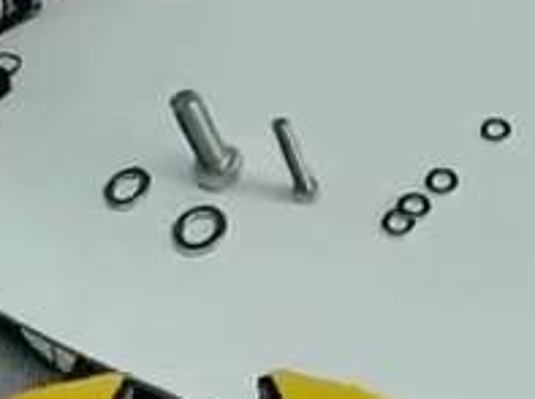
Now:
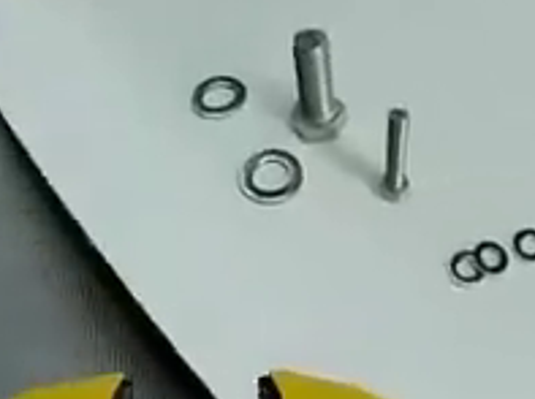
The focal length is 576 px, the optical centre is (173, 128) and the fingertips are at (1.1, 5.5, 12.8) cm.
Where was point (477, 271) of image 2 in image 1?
[408, 221]
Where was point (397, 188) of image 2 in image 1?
[309, 190]
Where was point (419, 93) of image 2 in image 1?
[294, 110]
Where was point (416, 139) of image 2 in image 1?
[303, 140]
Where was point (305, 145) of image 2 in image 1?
[216, 194]
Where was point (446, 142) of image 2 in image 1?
[333, 137]
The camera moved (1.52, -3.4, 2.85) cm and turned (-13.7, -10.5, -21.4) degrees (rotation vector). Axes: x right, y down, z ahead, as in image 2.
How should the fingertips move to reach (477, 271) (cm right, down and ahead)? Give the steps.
Same point in image 1: (408, 221)
Lens distortion: too large to triangulate
Depth by eye ≈ 24.9 cm
Right of the camera ≈ 14.9 cm
Down from the camera ≈ 7.1 cm
From the fingertips = (right, down, depth) - fingertips = (14.9, 7.1, 24.9) - (1.1, 5.5, 12.8) = (13.8, 1.6, 12.1) cm
Would closing now pinch that exact spot? no
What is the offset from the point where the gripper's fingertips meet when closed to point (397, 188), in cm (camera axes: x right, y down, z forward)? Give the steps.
Same point in image 1: (309, 190)
Lens distortion: large, but it mostly cancels out here
Corrected for the turn = (309, 190) rotated by (13.7, 10.5, 21.4) degrees = (415, 122)
Parallax in y = 122 - 188 = -66 px
Pixels from centre = 122 - 128 = -6 px
Depth = (focal length * move down - pixels from centre * move ahead) / parallax = (576 * (-3.4) - (-6) * 2.85) / (-66) = (-1958.4 - (-17.1)) / (-66) = -1941.3 / (-66) = 29.4 cm
Right of the camera ≈ 12.1 cm
Down from the camera ≈ 3.3 cm
From the fingertips = (right, down, depth) - fingertips = (12.1, 3.3, 29.4) - (1.1, 5.5, 12.8) = (11.0, -2.2, 16.6) cm
Would closing now pinch that exact spot? no
